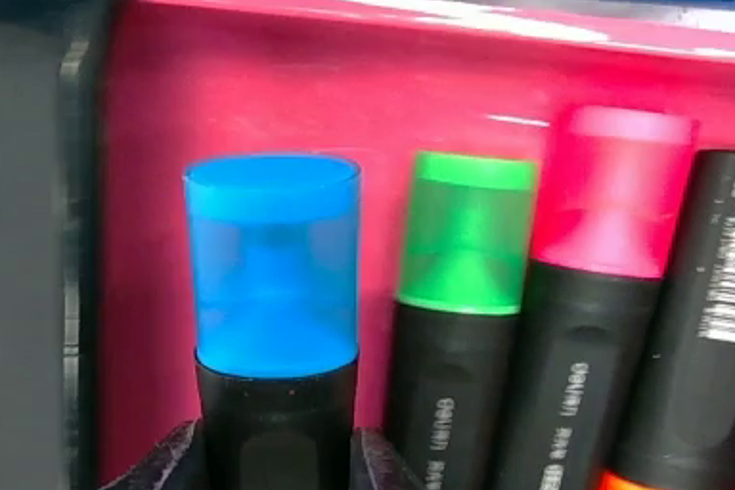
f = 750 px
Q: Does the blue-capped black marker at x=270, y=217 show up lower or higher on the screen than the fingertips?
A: Higher.
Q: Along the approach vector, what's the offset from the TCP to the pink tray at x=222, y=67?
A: Approx. 0.06 m.
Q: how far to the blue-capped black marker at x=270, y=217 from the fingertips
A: Approx. 0.06 m.
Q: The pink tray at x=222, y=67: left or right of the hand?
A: Left.
